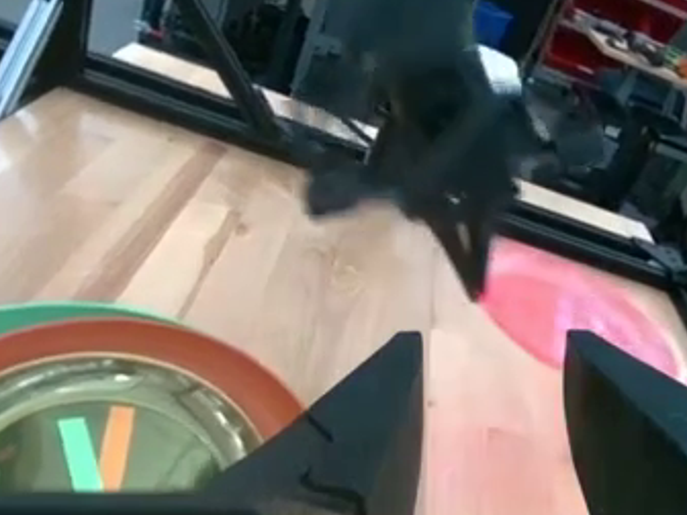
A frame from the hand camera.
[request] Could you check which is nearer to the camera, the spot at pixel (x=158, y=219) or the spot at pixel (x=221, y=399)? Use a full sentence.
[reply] From the camera's viewpoint, the closer of the spot at pixel (x=158, y=219) and the spot at pixel (x=221, y=399) is the spot at pixel (x=221, y=399).
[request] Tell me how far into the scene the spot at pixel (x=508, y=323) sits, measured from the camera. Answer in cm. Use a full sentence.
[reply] The spot at pixel (x=508, y=323) appears at a camera distance of 59.7 centimetres.
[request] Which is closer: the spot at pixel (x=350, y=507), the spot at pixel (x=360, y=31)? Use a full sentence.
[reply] When the spot at pixel (x=350, y=507) and the spot at pixel (x=360, y=31) are compared by distance to the camera, the closer is the spot at pixel (x=350, y=507).
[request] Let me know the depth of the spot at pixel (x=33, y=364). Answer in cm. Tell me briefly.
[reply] The depth of the spot at pixel (x=33, y=364) is 35.3 centimetres.
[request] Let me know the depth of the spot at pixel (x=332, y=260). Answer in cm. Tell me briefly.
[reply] The spot at pixel (x=332, y=260) sits 60.7 centimetres from the camera.
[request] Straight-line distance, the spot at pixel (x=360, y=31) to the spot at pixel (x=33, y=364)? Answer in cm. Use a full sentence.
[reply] The estimated distance from the spot at pixel (x=33, y=364) to the spot at pixel (x=360, y=31) is 23.1 centimetres.
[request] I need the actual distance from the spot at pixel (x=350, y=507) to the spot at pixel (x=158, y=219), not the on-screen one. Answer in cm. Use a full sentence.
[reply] Measured point to point, the spot at pixel (x=350, y=507) and the spot at pixel (x=158, y=219) are 54.8 centimetres apart.
